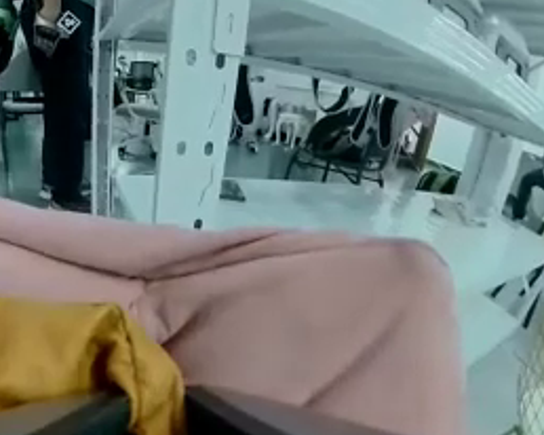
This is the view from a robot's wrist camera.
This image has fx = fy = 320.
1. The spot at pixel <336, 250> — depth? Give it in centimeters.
approximately 13.7 centimeters
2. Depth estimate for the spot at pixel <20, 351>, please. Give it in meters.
approximately 0.077 meters
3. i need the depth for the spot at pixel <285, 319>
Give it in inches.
approximately 4.7 inches
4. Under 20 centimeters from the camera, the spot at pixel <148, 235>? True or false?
true
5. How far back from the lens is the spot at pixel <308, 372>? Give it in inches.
approximately 4.7 inches
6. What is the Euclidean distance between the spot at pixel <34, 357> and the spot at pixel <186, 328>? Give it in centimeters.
approximately 6.1 centimeters
